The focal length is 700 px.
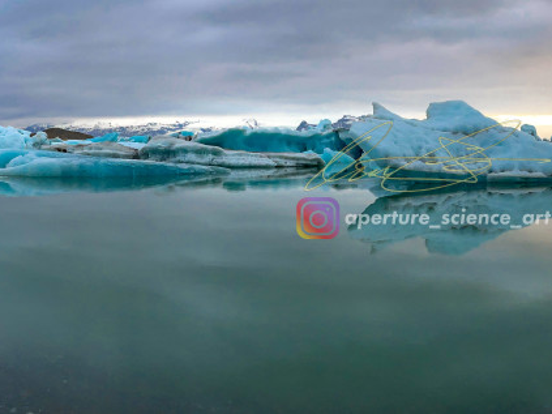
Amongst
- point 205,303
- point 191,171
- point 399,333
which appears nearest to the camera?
point 399,333

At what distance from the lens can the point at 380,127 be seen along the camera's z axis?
49.7ft

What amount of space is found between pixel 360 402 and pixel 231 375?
63cm

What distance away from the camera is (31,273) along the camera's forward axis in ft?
18.3

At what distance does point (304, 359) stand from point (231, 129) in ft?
72.8

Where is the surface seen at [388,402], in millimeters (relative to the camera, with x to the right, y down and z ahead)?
(437, 761, 2697)

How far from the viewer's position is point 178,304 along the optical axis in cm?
436

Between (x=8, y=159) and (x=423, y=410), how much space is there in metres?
21.0

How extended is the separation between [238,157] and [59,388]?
19792 mm

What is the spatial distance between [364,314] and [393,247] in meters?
2.30

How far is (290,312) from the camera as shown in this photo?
403 centimetres

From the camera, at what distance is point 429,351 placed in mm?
3193

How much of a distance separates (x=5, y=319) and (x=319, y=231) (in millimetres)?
3638

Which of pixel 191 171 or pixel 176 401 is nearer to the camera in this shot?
pixel 176 401

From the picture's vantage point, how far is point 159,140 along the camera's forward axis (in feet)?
75.7

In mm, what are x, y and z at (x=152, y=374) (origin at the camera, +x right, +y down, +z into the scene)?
(-510, 719, 3201)

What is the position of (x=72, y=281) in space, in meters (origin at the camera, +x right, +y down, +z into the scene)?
(-1.35, 0.51, 5.23)

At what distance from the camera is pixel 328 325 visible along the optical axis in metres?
3.72

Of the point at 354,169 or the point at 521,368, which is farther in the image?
the point at 354,169

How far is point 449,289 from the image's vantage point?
4395 mm

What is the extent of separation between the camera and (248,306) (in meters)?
4.23

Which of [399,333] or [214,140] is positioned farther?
[214,140]

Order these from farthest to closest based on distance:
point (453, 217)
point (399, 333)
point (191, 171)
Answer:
point (191, 171) → point (453, 217) → point (399, 333)
